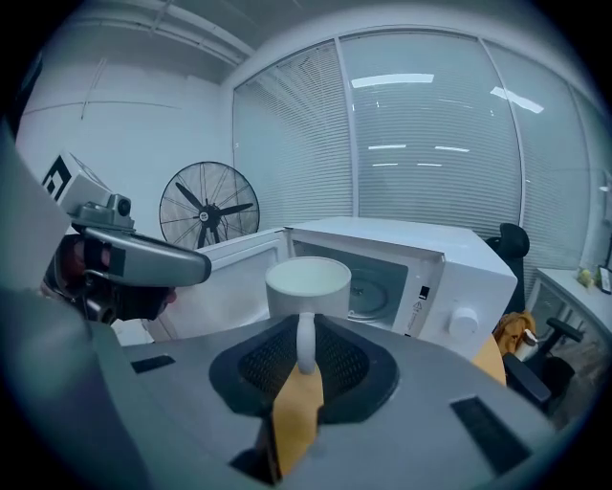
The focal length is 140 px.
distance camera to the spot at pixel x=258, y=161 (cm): 109.6
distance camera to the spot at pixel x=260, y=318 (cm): 33.5
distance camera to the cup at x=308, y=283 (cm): 11.7
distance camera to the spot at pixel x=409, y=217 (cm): 69.9
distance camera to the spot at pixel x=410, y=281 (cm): 19.0
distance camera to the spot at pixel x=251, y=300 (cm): 32.5
